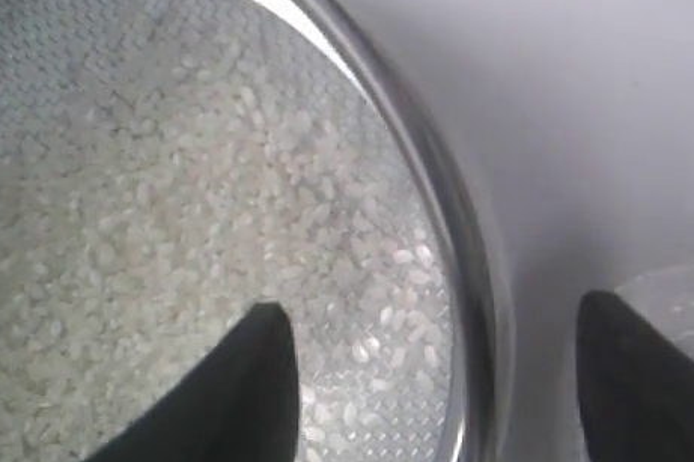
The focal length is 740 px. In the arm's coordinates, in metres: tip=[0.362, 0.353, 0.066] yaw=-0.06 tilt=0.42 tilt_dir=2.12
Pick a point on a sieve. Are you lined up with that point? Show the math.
Sieve: pixel (178, 143)
Where the gripper would land: (467, 352)
Offset right in the image ≈ -0.070 m
Offset up in the image ≈ 0.043 m
Image right, in the arm's axes = (cos(yaw), sin(yaw)) = (cos(-0.06), sin(-0.06)) = (0.998, -0.060)
Image up, in the arm's axes = (-sin(yaw), cos(yaw)) = (0.060, 0.998)
Move = offset right · image right + offset up · image up = -0.070 · (0.998, -0.060) + 0.043 · (0.060, 0.998) = (-0.067, 0.047) m
Goal = tip + move = (0.362, 0.353) + (-0.067, 0.047) = (0.295, 0.400) m
Distance to move = √((-0.067)² + 0.047²) = 0.082 m
Lined up (within 0.02 m)? 0.082 ≥ 0.02, so no
